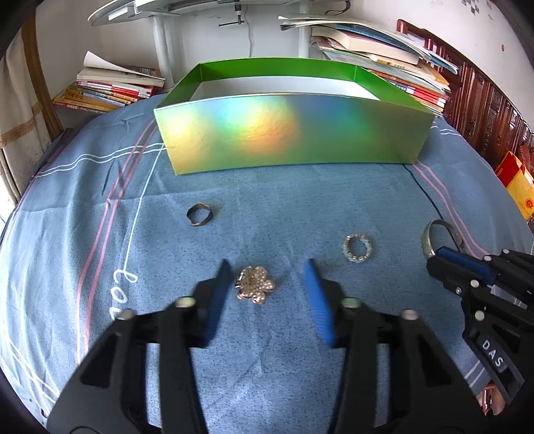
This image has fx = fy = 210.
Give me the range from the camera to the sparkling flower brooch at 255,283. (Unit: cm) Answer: In camera coordinates, the sparkling flower brooch at 255,283 has a depth of 11.1 cm.
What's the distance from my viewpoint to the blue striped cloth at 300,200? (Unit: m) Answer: From the lens, the blue striped cloth at 300,200 is about 0.167 m away.
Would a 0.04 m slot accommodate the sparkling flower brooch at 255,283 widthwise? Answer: yes
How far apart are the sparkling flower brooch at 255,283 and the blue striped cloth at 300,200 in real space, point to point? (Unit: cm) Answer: Between the sparkling flower brooch at 255,283 and the blue striped cloth at 300,200, the distance is 8.2 cm.
